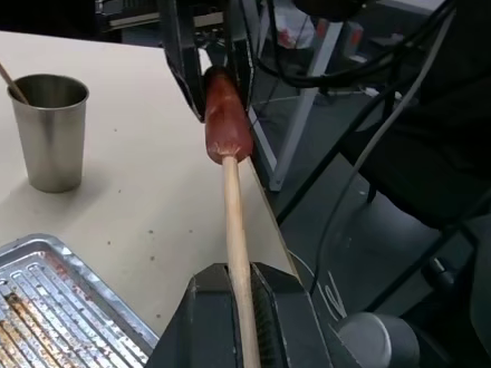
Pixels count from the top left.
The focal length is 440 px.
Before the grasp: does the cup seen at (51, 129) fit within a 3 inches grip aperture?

yes

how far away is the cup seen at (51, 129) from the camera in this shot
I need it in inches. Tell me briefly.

Its depth is about 13.9 inches.

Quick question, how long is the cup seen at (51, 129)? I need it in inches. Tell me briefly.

Roughly 3.9 inches.

